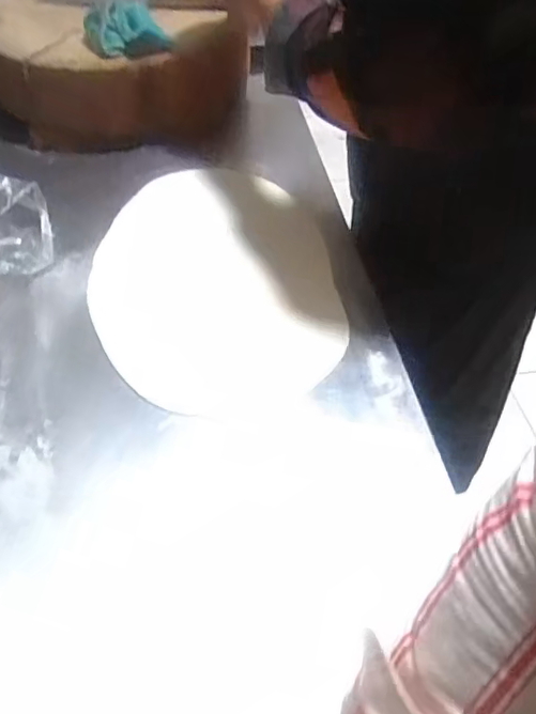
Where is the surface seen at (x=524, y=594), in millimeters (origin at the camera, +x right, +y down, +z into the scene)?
(92, 85, 223)

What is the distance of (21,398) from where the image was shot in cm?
55.9

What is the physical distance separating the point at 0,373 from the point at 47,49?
0.480 metres

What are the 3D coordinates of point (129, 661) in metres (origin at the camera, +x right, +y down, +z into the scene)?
(-0.110, 0.242, 0.480)

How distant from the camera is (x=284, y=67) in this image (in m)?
0.592

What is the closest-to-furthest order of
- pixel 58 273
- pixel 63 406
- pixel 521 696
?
pixel 521 696 → pixel 63 406 → pixel 58 273

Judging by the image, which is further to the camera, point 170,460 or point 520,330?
point 520,330

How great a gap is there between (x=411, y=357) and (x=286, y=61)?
49.2 cm

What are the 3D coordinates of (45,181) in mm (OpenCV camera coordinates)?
(-294, -232, 809)

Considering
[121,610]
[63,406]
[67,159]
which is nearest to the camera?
[121,610]

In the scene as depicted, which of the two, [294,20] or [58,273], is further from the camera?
[58,273]

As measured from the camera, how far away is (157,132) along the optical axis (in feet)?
2.868

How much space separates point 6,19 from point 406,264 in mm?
680

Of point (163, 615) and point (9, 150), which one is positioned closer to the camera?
point (163, 615)

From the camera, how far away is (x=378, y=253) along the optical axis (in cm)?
83.3

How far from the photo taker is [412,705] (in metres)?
0.253

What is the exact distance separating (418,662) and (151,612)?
31.7cm

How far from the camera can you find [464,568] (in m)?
0.245

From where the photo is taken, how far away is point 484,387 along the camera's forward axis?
939 millimetres

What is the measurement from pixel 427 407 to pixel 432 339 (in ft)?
0.403

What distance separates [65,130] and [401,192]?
487mm

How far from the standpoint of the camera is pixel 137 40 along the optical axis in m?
0.818

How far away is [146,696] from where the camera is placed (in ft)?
1.549
